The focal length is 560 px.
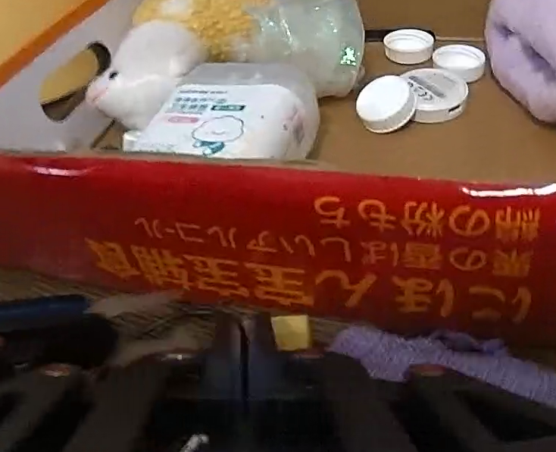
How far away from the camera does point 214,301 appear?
0.198 meters

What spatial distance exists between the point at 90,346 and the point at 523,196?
5.07 inches

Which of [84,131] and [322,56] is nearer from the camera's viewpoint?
[322,56]

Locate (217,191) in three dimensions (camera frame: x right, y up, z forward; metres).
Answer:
(-0.017, 0.009, 0.155)

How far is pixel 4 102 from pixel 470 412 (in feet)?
0.820

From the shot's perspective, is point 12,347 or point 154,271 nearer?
point 12,347

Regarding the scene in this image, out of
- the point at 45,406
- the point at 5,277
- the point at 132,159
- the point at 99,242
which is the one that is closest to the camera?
the point at 45,406

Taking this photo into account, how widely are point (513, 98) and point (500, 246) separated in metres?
0.159

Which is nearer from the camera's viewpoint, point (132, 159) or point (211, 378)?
point (211, 378)

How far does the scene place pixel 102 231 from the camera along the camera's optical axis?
187 millimetres

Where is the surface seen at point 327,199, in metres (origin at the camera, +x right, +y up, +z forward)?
(0.013, 0.007, 0.143)

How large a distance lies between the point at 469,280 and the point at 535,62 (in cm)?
15.0

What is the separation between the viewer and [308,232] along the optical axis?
6.08 inches

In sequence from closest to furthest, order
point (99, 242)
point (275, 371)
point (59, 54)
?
point (275, 371) < point (99, 242) < point (59, 54)

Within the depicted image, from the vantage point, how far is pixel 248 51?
26.6 cm

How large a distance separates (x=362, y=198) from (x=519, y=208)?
39 mm

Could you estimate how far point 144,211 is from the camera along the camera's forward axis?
0.171m

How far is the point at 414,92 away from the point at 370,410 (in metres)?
0.216

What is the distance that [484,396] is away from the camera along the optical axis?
0.085 m

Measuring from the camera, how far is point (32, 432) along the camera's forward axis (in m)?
0.070

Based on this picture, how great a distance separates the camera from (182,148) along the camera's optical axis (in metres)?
0.211

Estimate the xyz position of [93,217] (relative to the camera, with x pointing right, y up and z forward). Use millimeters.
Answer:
(-62, 3, 183)

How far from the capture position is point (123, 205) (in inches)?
6.79
